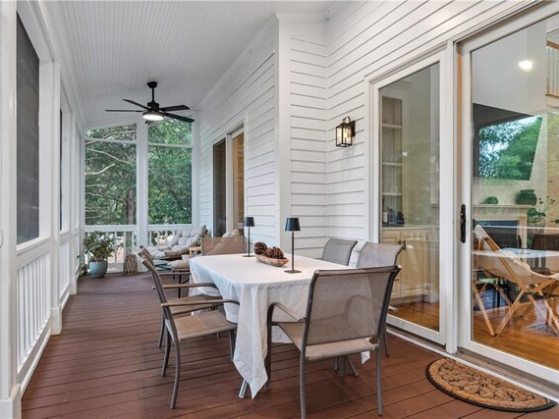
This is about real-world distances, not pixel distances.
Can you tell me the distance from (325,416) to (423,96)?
9.32 ft

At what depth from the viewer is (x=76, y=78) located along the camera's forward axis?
547 centimetres

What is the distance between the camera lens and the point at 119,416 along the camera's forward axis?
2200mm

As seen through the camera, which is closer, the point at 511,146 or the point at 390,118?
the point at 511,146

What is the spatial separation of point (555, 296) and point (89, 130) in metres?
8.25

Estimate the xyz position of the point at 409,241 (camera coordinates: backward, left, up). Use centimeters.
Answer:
(-367, -130, -33)

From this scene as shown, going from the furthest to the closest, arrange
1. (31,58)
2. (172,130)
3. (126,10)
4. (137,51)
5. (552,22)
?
(172,130) → (137,51) → (126,10) → (31,58) → (552,22)

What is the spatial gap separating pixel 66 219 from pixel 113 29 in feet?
8.64

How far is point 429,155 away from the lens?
3.38 m

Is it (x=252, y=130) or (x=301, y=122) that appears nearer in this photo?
(x=301, y=122)

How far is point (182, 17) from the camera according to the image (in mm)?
4408

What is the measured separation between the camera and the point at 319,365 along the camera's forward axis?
288 centimetres

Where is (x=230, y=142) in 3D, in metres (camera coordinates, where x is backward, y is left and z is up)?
(-6.85, 0.90, 1.23)

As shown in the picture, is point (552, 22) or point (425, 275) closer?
point (552, 22)

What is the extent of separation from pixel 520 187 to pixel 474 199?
36 cm

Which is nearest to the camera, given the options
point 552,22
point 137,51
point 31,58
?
point 552,22

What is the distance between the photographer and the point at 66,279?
5284mm

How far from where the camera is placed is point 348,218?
4402mm

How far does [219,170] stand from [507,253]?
5652 millimetres

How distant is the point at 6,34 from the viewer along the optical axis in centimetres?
209

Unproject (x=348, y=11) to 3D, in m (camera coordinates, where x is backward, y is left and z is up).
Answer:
(-4.30, -0.81, 2.31)

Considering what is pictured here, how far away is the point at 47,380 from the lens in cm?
272

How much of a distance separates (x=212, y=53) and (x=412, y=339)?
4694 mm
